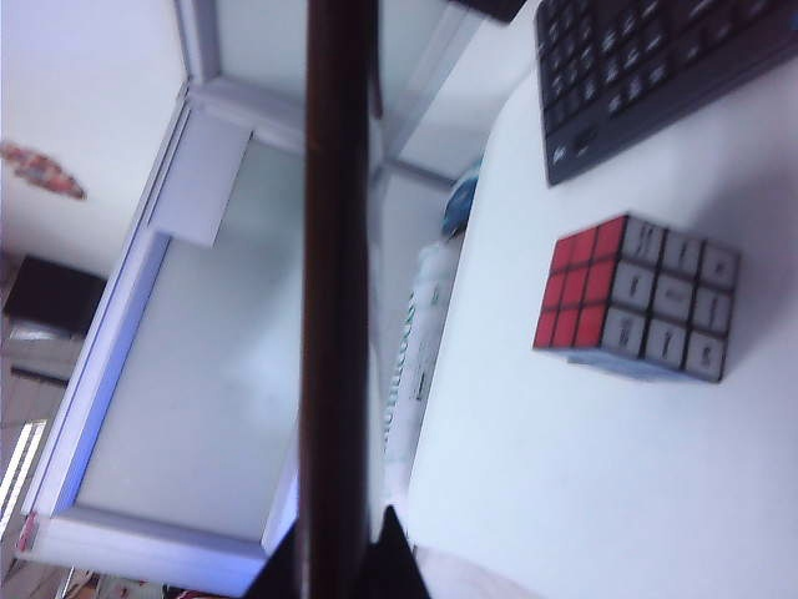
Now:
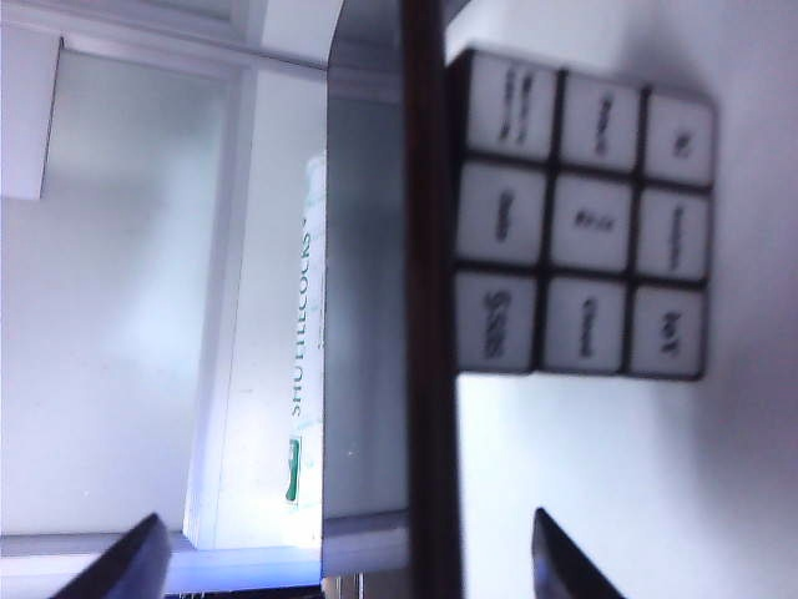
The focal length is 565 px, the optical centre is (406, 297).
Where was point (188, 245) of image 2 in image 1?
hidden
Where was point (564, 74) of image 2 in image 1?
[667, 230]
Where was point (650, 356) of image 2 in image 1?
[695, 365]
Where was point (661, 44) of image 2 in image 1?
[714, 220]
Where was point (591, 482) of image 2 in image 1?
[654, 449]
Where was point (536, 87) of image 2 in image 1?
[654, 234]
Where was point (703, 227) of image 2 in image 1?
[727, 309]
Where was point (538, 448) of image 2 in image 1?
[619, 437]
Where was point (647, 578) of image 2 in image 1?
[683, 491]
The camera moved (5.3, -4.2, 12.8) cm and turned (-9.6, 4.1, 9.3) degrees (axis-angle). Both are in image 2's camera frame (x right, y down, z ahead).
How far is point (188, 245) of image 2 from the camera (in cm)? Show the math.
Same point in image 1: hidden, so can't triangulate
Depth by eye ≈ 66.7 cm
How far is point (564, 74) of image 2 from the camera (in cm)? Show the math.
Same point in image 1: (667, 230)
Lens distortion: small
With the camera's turn undone = (667, 230) rotated by (9.6, -4.1, -9.3) degrees = (607, 96)
Parallax in x = 607 - 564 = 43 px
Pixels from centre = 607 - 406 = 201 px
Depth = (focal length * move right - pixels from centre * move ahead) / parallax = (565 * 5.3 - 201 * 12.8) / 43 = (2994.5 - 2572.8) / 43 = 421.7 / 43 = 9.8 cm
